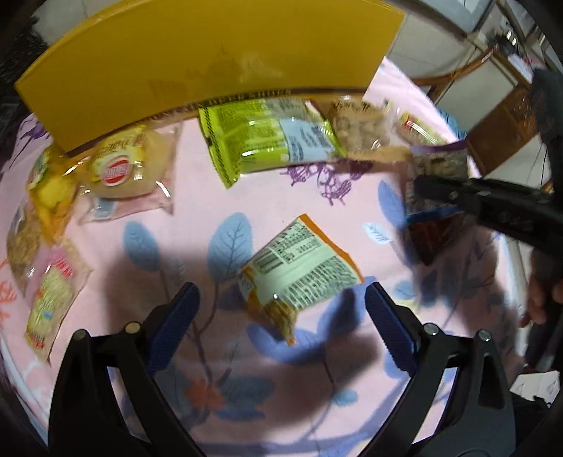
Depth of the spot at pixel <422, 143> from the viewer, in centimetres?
about 17.4 centimetres
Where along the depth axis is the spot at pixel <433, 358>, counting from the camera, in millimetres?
about 49 millimetres
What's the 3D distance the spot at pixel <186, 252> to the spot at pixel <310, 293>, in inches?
about 3.2 inches
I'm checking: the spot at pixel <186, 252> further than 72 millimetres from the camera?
yes
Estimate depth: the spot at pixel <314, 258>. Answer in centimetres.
about 11.6 centimetres
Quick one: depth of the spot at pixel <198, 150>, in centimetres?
about 15.7 centimetres
